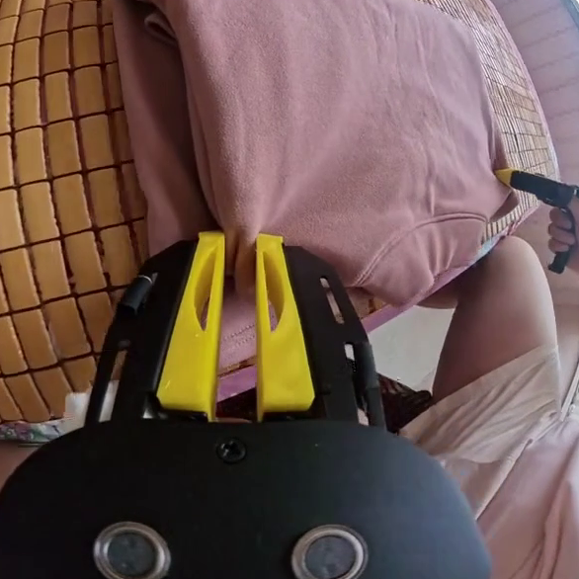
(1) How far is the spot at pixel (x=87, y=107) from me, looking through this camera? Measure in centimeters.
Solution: 12.6
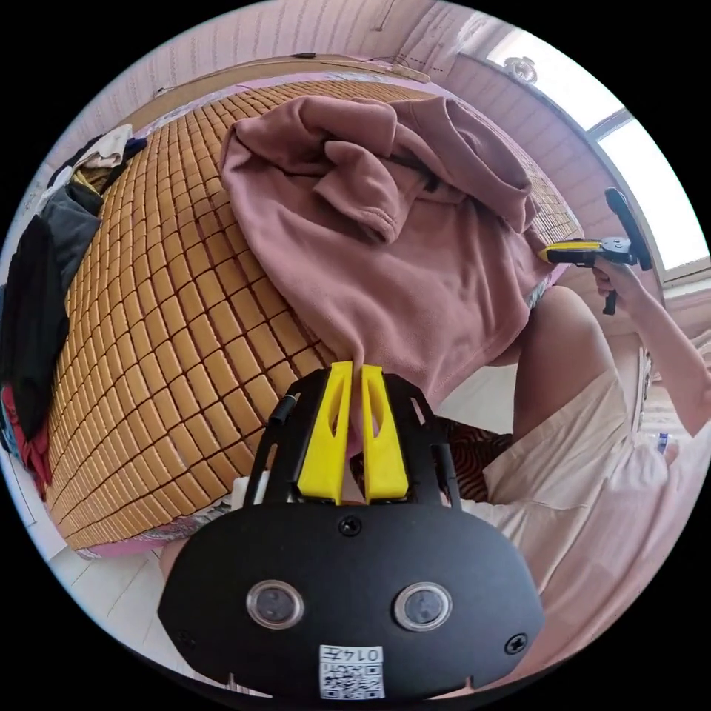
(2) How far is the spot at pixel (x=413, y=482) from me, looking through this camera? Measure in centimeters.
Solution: 6.2
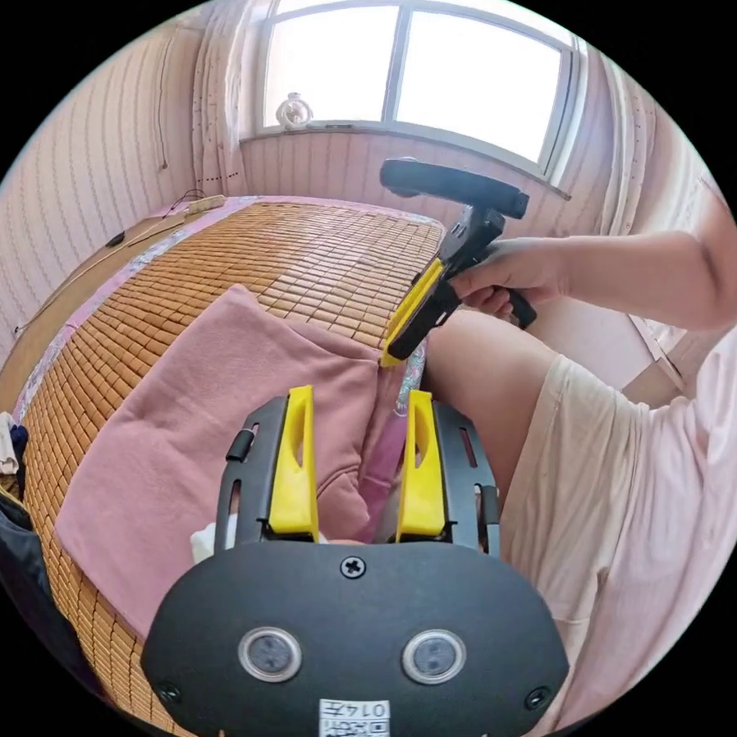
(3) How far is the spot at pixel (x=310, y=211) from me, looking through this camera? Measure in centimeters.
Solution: 75.5
